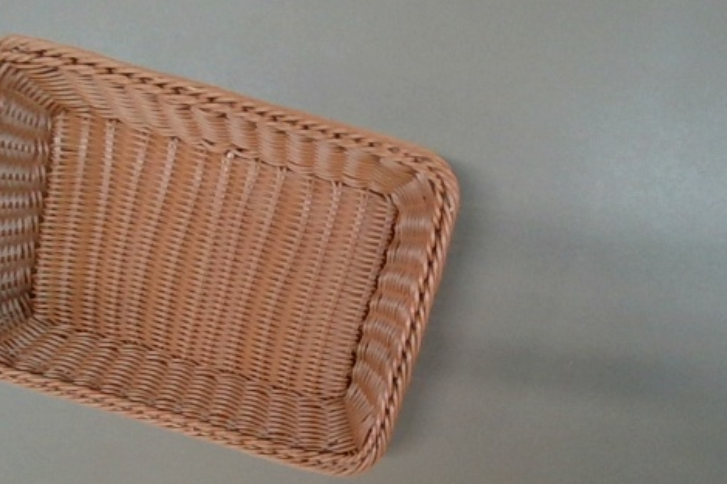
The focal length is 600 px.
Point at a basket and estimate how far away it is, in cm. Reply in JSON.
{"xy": [201, 257], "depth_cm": 48.1}
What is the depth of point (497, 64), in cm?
44.3
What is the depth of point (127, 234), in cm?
47.8
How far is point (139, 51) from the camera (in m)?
0.45
